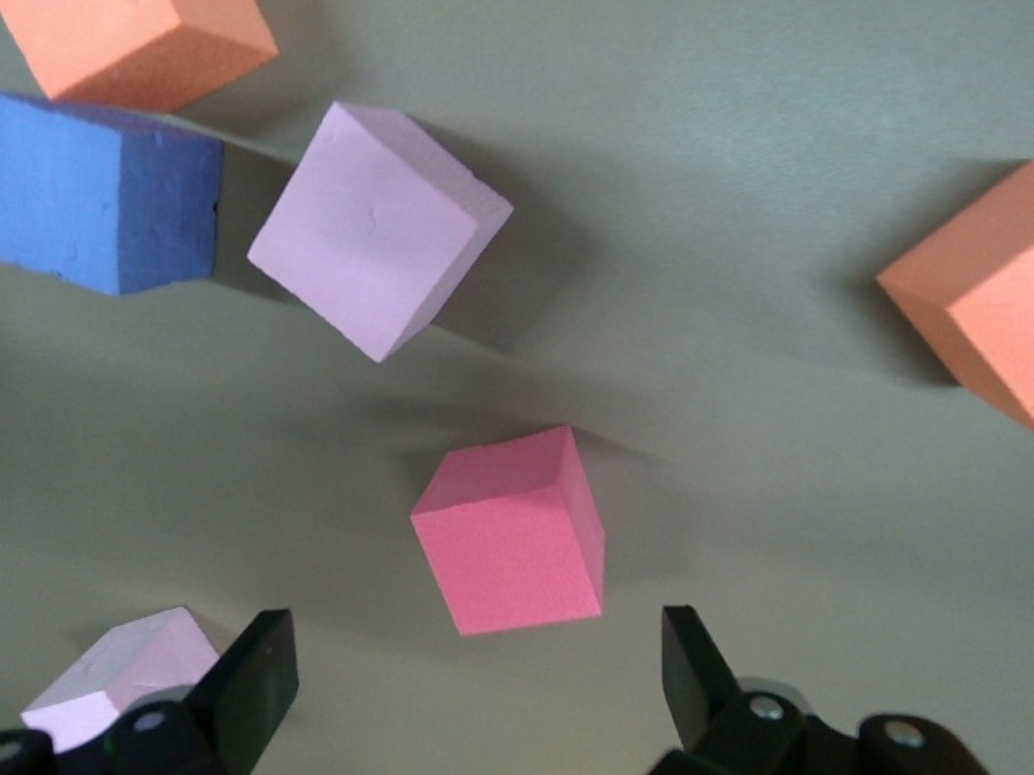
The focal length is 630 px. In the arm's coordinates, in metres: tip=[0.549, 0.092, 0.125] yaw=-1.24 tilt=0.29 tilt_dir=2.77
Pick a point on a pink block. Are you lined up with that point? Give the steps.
Pink block: at (508, 525)
Going straight down, the gripper lands at: (527, 482)
Gap right in the image: about -0.007 m
Gap up in the image: about -0.014 m
Image right, in the arm's axes = (cos(yaw), sin(yaw)) = (cos(-1.24), sin(-1.24)) = (0.325, -0.946)
Image up, in the arm's axes = (-sin(yaw), cos(yaw)) = (0.946, 0.325)
Move = gap right * image right + gap up * image up = -0.007 * (0.325, -0.946) + (-0.014) * (0.946, 0.325) = (-0.016, 0.002) m
Goal = tip + move = (0.549, 0.092) + (-0.016, 0.002) = (0.533, 0.094) m
Distance to move = sqrt((-0.016)^2 + 0.002^2) = 0.016 m
Lined up (within 0.02 m)? 0.016 < 0.02, so yes
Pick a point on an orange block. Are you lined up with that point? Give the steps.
Orange block: at (141, 55)
Going straight down, the gripper lands at: (527, 482)
Gap right in the image: about -0.128 m
Gap up in the image: about 0.149 m
Image right, in the arm's axes = (cos(yaw), sin(yaw)) = (cos(-1.24), sin(-1.24)) = (0.325, -0.946)
Image up, in the arm's axes = (-sin(yaw), cos(yaw)) = (0.946, 0.325)
Move = gap right * image right + gap up * image up = -0.128 * (0.325, -0.946) + 0.149 * (0.946, 0.325) = (0.099, 0.170) m
Goal = tip + move = (0.549, 0.092) + (0.099, 0.170) = (0.648, 0.262) m
Distance to move = sqrt(0.099^2 + 0.170^2) = 0.197 m
Lined up (within 0.02 m)? 0.197 >= 0.02, so no
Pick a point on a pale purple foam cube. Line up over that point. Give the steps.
Pale purple foam cube: at (155, 654)
Going straight down, the gripper lands at: (527, 482)
Gap right in the image: about -0.212 m
Gap up in the image: about -0.136 m
Image right, in the arm's axes = (cos(yaw), sin(yaw)) = (cos(-1.24), sin(-1.24)) = (0.325, -0.946)
Image up, in the arm's axes = (-sin(yaw), cos(yaw)) = (0.946, 0.325)
Move = gap right * image right + gap up * image up = -0.212 * (0.325, -0.946) + (-0.136) * (0.946, 0.325) = (-0.198, 0.156) m
Goal = tip + move = (0.549, 0.092) + (-0.198, 0.156) = (0.351, 0.248) m
Distance to move = sqrt((-0.198)^2 + 0.156^2) = 0.252 m
Lined up to begin with (within 0.02 m)? 0.252 >= 0.02, so no
